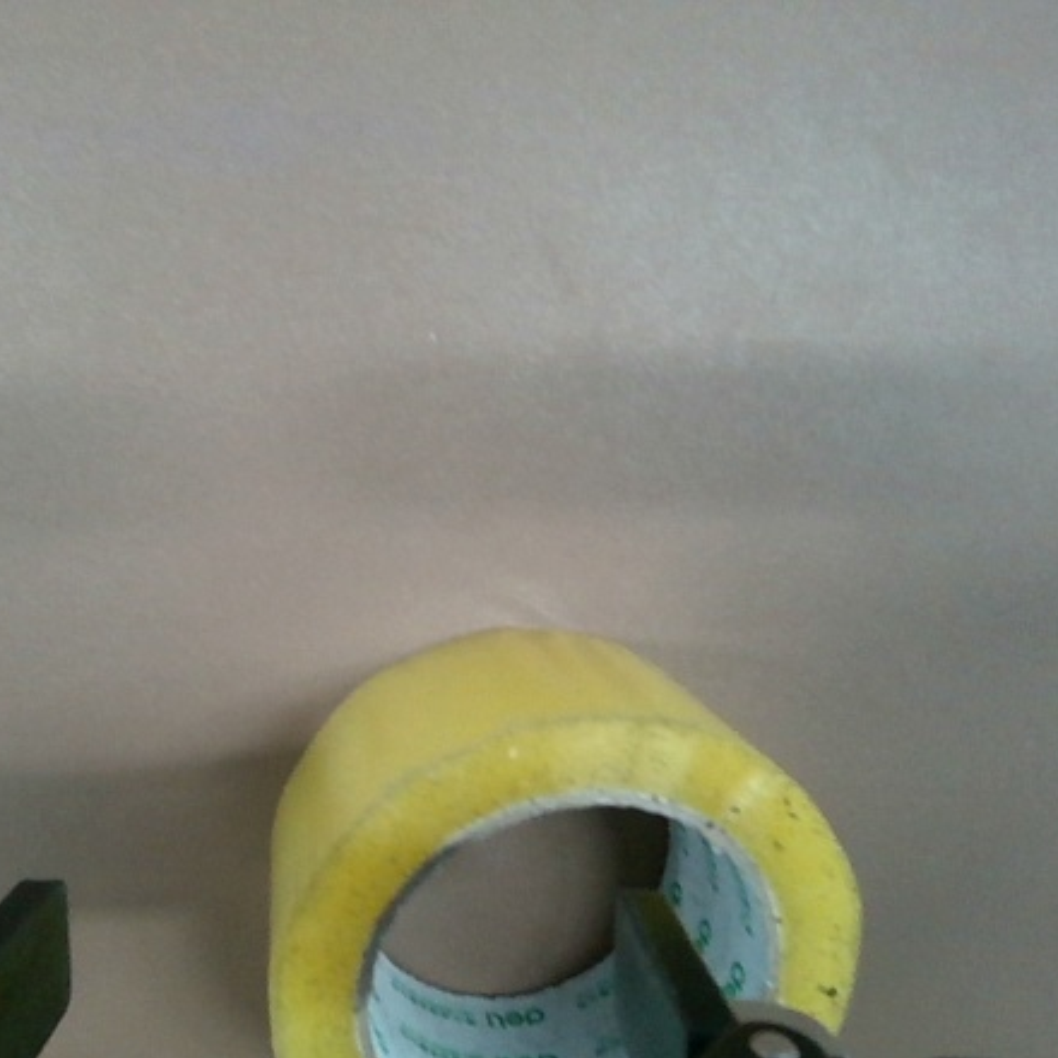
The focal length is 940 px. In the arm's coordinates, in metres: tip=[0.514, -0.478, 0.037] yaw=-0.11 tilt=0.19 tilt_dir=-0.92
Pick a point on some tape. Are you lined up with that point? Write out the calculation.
Tape: pixel (503, 727)
Spot straight below the gripper: (343, 939)
Offset right in the image ≈ 0.027 m
Offset up in the image ≈ 0.041 m
Image right, in the arm's axes = (cos(yaw), sin(yaw)) = (cos(-0.11), sin(-0.11)) = (0.994, -0.110)
Image up, in the arm's axes = (-sin(yaw), cos(yaw)) = (0.110, 0.994)
Move = offset right × image right + offset up × image up = 0.027 × (0.994, -0.110) + 0.041 × (0.110, 0.994) = (0.031, 0.038) m
Target = tip + move = (0.514, -0.478) + (0.031, 0.038) = (0.545, -0.440) m
Distance to move = √(0.031² + 0.038²) = 0.049 m
Lined up (within 0.02 m)? 0.049 ≥ 0.02, so no
